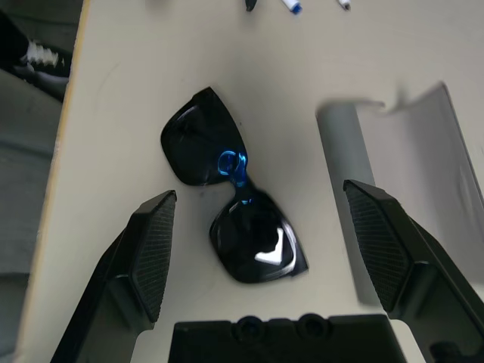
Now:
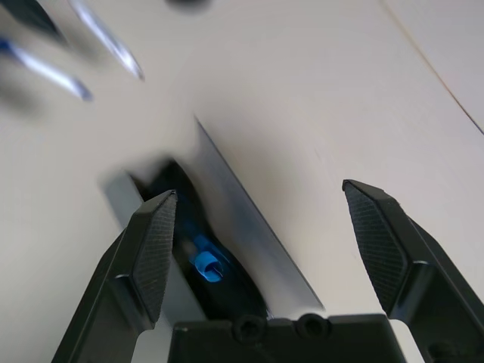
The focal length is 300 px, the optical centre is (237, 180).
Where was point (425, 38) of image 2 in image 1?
out of view
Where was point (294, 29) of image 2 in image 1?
out of view
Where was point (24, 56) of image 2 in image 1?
out of view
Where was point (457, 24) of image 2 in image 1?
out of view
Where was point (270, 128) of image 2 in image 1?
[467, 129]
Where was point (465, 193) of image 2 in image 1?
out of view
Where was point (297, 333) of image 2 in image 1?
on the gripper
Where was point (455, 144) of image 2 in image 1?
out of view
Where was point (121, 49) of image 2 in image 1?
out of view
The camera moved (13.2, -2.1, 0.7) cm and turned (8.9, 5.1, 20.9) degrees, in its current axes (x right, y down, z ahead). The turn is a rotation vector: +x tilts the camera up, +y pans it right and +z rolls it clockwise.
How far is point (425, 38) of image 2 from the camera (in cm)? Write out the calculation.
Match in image 1: out of view, so can't triangulate
Depth by eye ~ 40.4 cm
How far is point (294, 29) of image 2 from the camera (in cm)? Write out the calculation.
Match in image 1: out of view, so can't triangulate
Depth by eye ~ 35.4 cm
